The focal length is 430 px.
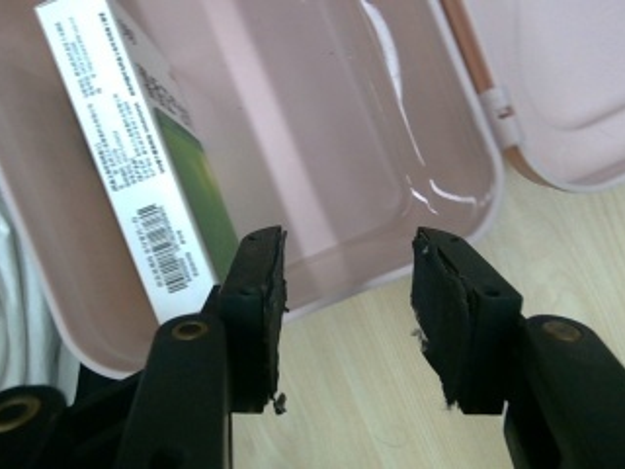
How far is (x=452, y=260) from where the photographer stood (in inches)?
3.35

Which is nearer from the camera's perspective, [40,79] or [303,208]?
[40,79]

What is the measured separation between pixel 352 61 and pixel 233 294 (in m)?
0.225

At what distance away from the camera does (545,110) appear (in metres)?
0.167

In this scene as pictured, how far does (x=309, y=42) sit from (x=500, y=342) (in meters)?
0.236

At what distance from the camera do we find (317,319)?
271 millimetres

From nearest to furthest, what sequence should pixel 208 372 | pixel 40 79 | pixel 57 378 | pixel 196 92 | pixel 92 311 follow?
pixel 208 372
pixel 92 311
pixel 40 79
pixel 196 92
pixel 57 378

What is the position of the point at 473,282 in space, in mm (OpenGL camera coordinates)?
(29, -9, -77)

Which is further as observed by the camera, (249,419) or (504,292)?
(249,419)

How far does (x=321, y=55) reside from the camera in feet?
0.860

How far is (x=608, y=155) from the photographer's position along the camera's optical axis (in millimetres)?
161

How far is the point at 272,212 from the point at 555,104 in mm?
161

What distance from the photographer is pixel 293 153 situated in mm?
265

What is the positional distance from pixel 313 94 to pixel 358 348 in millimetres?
163

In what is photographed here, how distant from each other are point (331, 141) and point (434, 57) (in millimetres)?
120

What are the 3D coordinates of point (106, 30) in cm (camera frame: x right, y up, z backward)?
(-8.3, 8.2, -17.0)

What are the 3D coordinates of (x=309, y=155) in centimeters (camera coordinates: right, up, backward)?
(-0.2, 4.9, -26.5)

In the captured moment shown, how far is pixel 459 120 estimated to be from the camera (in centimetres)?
14.8

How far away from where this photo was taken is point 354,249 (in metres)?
0.268

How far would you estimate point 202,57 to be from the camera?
10.36 inches

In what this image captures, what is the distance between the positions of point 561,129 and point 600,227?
5.49 inches

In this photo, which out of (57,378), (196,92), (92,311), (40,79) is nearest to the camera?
(92,311)

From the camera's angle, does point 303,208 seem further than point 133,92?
Yes
